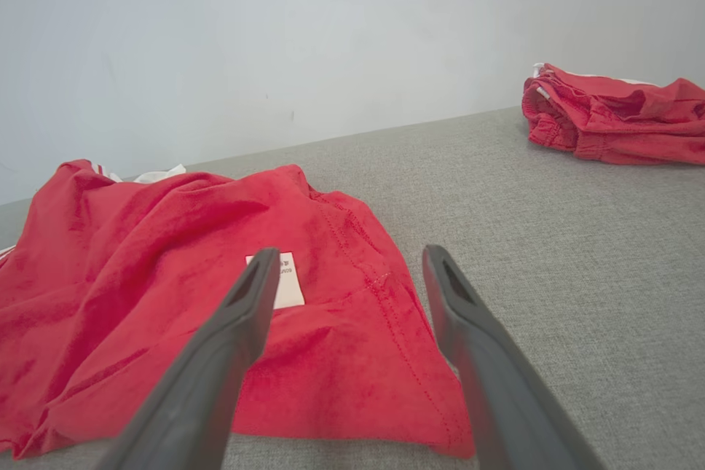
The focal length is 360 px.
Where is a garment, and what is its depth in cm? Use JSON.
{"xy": [617, 120], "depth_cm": 26.3}
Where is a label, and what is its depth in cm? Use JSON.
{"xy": [290, 297], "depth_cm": 18.9}
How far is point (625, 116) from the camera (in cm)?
26.4
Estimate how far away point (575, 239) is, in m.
0.219
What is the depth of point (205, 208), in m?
0.237
